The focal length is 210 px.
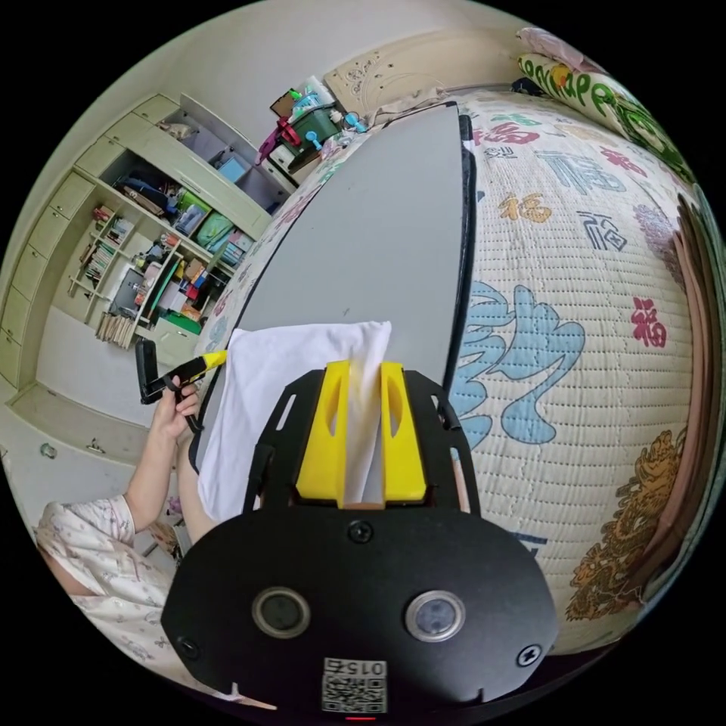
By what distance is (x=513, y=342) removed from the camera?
0.16 meters

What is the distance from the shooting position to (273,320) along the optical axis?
38.3 centimetres

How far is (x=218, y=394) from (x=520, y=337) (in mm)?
560

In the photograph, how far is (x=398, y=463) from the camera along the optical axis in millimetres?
67

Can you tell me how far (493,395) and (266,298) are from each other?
1.545 ft

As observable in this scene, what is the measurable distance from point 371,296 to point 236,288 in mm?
702

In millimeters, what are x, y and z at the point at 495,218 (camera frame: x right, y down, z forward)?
(179, -198, 205)

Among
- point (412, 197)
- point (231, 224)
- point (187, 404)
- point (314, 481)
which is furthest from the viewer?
point (231, 224)

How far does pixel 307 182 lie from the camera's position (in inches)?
35.67

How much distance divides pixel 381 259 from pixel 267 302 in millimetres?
284

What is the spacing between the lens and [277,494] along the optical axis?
0.189 ft

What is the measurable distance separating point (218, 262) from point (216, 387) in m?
2.48

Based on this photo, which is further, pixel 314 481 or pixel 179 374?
pixel 179 374

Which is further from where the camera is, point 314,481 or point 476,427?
point 476,427

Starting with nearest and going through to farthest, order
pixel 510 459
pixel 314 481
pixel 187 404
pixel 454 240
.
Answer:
pixel 314 481, pixel 510 459, pixel 454 240, pixel 187 404

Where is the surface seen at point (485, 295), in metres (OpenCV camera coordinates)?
(0.130, -0.076, 0.190)

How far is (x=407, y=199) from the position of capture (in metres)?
0.30

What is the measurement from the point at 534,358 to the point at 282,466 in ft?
0.67

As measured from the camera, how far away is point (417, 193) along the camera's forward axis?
28.7 cm

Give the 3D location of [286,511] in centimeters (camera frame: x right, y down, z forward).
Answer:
(-2.0, 3.8, 4.8)

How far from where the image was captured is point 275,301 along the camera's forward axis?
0.41 m

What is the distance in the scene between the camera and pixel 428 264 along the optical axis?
226mm
